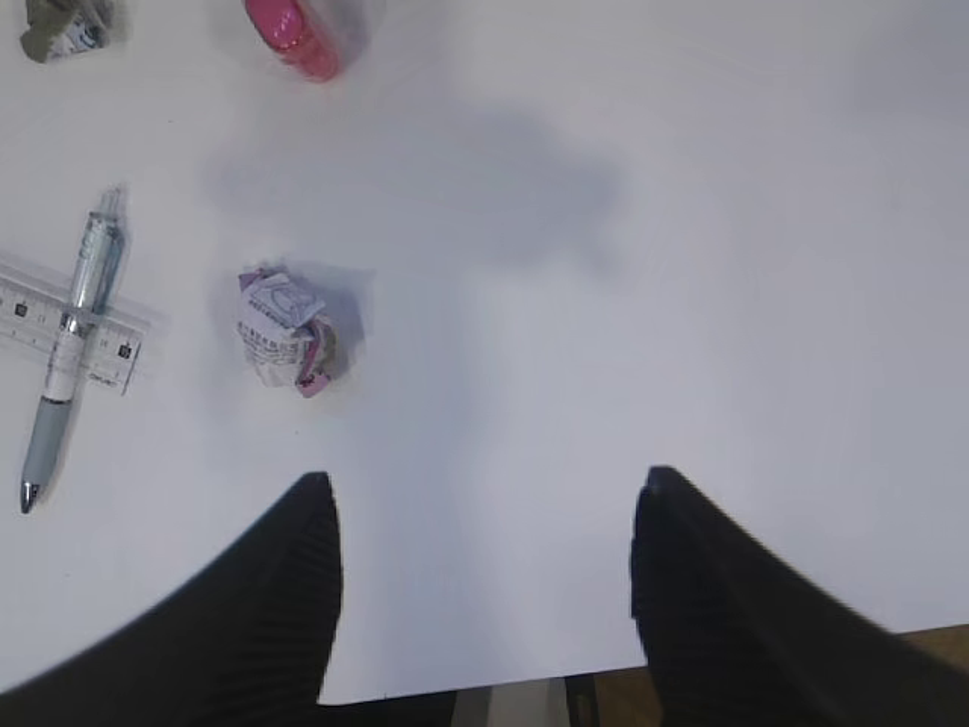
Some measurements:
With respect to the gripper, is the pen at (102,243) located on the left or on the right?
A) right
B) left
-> B) left
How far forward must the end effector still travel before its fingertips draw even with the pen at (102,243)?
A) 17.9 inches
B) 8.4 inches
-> B) 8.4 inches
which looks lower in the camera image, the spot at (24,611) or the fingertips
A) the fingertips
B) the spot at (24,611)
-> B) the spot at (24,611)
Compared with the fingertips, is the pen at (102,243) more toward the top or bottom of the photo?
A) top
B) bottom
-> A) top
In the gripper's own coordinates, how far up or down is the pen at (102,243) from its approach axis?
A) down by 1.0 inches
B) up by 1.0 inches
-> A) down by 1.0 inches
